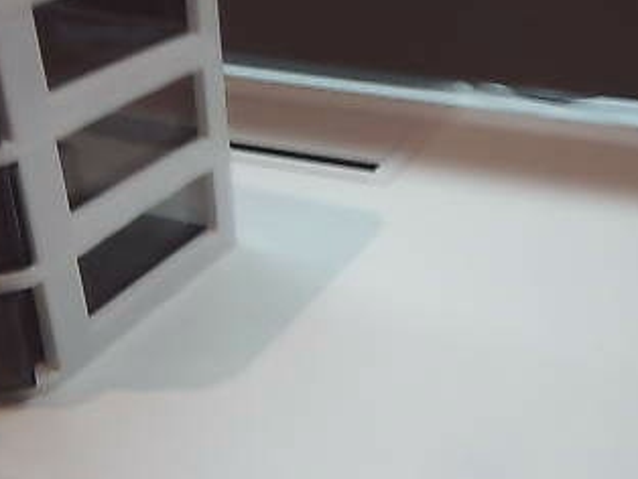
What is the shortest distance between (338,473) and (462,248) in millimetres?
191

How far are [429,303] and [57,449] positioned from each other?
186 millimetres

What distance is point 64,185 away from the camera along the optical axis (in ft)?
1.181

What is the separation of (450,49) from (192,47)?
274 mm

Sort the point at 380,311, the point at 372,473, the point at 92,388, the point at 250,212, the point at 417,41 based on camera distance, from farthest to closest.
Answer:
the point at 417,41, the point at 250,212, the point at 380,311, the point at 92,388, the point at 372,473

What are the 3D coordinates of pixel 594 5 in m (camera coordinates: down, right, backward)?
(-0.148, 0.174, -0.587)

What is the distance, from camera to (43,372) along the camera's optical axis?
0.377 meters

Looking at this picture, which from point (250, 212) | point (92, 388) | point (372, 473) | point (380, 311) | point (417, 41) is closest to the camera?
point (372, 473)

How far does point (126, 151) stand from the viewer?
0.403 metres

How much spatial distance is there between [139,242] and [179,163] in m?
0.041

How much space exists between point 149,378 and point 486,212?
0.235m

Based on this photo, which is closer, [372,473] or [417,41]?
[372,473]

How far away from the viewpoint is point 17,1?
1.058ft

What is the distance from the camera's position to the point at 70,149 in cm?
36.9

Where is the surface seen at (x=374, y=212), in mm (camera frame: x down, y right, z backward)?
(-16, 33, -540)

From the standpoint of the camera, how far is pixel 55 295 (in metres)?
0.368

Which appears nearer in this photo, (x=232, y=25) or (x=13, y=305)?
(x=13, y=305)

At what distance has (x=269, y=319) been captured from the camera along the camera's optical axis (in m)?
0.437

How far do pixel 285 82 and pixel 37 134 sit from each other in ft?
1.376

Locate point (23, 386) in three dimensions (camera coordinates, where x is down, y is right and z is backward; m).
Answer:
(0.058, -0.116, -0.370)

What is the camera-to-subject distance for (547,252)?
49.2 centimetres

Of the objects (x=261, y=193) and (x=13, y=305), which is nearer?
(x=13, y=305)

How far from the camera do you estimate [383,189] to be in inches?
22.30
